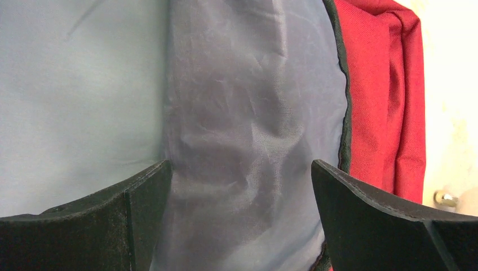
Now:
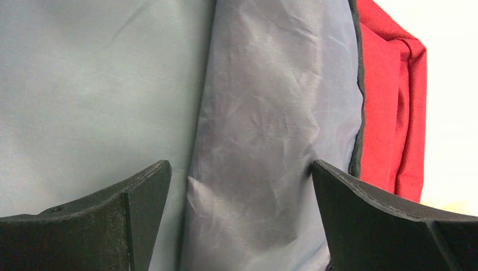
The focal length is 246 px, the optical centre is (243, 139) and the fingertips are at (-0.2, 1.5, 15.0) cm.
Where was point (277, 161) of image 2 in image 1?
[248, 147]
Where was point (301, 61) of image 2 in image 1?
[261, 41]
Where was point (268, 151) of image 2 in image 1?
[237, 137]
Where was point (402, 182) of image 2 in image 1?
[402, 165]
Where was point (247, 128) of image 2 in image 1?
[213, 113]
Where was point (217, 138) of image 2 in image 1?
[184, 125]
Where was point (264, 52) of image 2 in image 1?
[224, 35]
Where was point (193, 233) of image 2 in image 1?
[166, 221]
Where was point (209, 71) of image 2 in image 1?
[171, 59]
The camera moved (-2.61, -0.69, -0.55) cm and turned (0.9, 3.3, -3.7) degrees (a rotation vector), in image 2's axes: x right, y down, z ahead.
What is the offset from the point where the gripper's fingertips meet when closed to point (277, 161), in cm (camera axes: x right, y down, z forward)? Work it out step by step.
Match in image 1: (248, 147)
Lens distortion: small
Corrected for the turn = (248, 147) rotated by (-0.9, -3.3, 3.7) degrees = (233, 151)
Parallax in x = 233 − 277 = -44 px
Pixels from centre = 233 − 243 = -10 px
Depth = (focal length × move right − pixels from centre × move ahead) / parallax = (246 × (-2.61) − (-10) × (-0.55)) / (-44) = (-642.06 − 5.5) / (-44) = -647.56 / (-44) = 14.7 cm
Right of the camera = (x − centre x) × depth / focal length = (277 − 243) × 14.7 / 246 = 2.0 cm
Down from the camera = (y − centre y) × depth / focal length = (161 − 139) × 14.7 / 246 = 1.3 cm
From the fingertips = (right, down, depth) − fingertips = (2.0, 1.3, 14.7) − (-0.2, 1.5, 15.0) = (2.2, -0.2, -0.3) cm
If I closed now, would that point be between the fingertips? maybe
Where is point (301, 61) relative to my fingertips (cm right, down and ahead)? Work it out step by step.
Match in image 1: (261, 41)
Lens distortion: small
Corrected for the turn = (261, 41) rotated by (-0.9, -3.3, 3.7) degrees = (253, 47)
Parallax in x = 253 − 301 = -48 px
Pixels from centre = 253 − 243 = 10 px
Depth = (focal length × move right − pixels from centre × move ahead) / parallax = (246 × (-2.61) − 10 × (-0.55)) / (-48) = (-642.06 − (-5.5)) / (-48) = -636.56 / (-48) = 13.3 cm
Right of the camera = (x − centre x) × depth / focal length = (301 − 243) × 13.3 / 246 = 3.1 cm
Down from the camera = (y − centre y) × depth / focal length = (61 − 139) × 13.3 / 246 = -4.2 cm
From the fingertips = (right, down, depth) − fingertips = (3.1, -4.2, 13.3) − (-0.2, 1.5, 15.0) = (3.3, -5.7, -1.7) cm
If I closed now, would that point be between the fingertips? no
